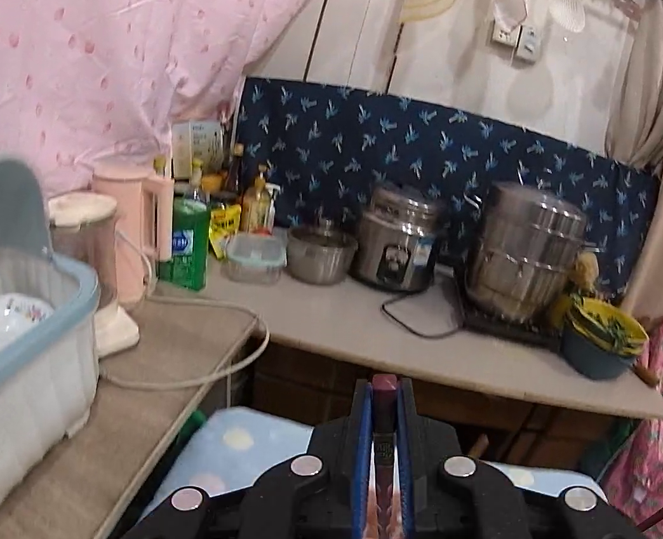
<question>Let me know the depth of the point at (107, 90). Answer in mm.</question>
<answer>approximately 618 millimetres</answer>
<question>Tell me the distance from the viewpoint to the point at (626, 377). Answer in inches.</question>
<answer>approximately 32.2 inches</answer>
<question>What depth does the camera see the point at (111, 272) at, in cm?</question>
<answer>approximately 59.3 centimetres</answer>
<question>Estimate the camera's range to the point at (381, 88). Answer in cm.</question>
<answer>approximately 121.6 centimetres</answer>
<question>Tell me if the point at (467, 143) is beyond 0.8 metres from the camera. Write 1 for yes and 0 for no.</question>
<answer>1</answer>
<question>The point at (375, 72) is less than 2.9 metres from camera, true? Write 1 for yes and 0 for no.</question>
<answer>1</answer>
